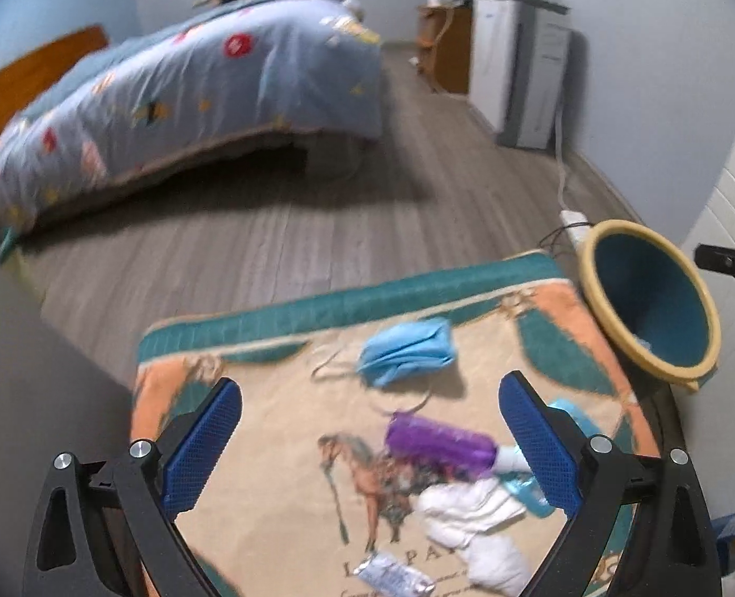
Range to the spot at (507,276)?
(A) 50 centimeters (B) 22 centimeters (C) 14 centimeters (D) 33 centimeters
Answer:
(D) 33 centimeters
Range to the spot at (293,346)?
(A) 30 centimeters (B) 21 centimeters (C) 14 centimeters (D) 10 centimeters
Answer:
(A) 30 centimeters
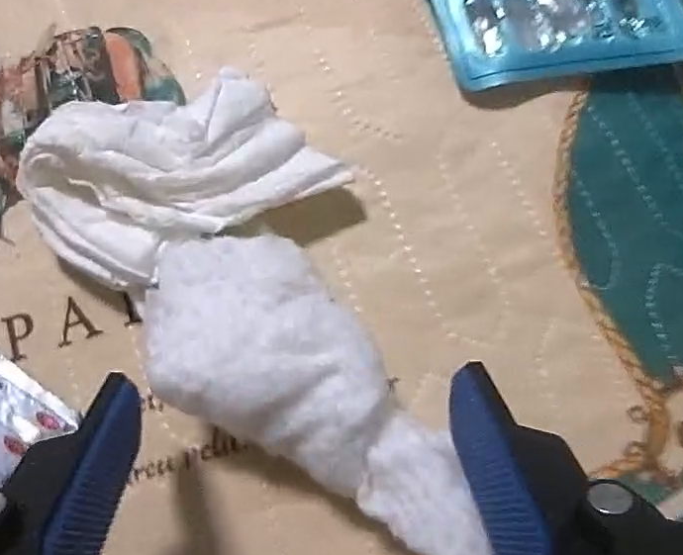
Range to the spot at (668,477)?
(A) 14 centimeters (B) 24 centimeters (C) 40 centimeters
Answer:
(A) 14 centimeters
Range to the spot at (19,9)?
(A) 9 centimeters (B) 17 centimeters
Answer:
(B) 17 centimeters
